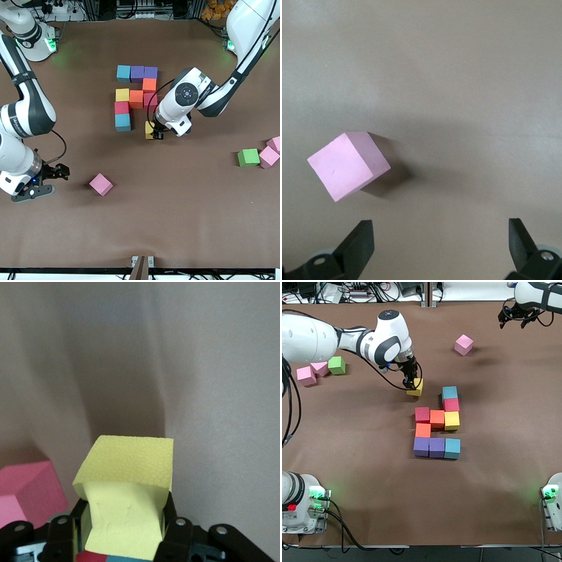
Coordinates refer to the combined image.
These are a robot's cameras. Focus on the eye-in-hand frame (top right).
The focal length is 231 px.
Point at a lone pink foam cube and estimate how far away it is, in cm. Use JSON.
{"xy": [348, 165], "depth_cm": 27.0}
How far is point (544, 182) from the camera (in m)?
0.313
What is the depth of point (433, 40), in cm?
32.1
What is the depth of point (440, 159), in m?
0.324
